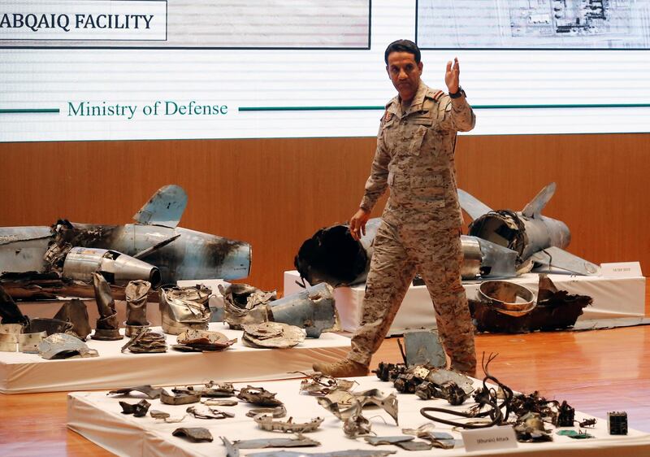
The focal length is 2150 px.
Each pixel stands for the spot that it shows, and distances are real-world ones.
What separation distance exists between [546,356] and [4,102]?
5.04 m

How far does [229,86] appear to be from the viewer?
17.3 m

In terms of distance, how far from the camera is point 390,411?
356 inches

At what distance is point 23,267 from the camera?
554 inches

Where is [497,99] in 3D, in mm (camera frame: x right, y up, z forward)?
(1511, 1127, 18815)

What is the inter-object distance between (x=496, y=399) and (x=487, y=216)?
7.00 metres

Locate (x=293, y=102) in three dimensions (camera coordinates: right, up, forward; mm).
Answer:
(-257, 1031, 17671)

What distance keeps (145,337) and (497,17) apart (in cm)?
785

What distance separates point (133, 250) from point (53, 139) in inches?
90.8

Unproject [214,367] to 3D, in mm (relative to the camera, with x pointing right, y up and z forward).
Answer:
(-599, -758, 11695)

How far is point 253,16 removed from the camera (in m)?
17.4

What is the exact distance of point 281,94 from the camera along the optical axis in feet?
57.6

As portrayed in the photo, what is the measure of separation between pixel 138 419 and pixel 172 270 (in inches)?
228

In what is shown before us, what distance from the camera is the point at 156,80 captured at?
17.0 metres

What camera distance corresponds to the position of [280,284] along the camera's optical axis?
18034mm

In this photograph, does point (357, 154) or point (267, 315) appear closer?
point (267, 315)

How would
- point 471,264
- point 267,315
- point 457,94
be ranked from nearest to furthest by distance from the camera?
1. point 457,94
2. point 267,315
3. point 471,264

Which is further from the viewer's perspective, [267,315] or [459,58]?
[459,58]

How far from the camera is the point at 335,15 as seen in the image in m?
17.8

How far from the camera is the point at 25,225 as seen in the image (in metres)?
16.7

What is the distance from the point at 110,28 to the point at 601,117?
509cm

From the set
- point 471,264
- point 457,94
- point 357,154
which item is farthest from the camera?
point 357,154

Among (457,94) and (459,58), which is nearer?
(457,94)
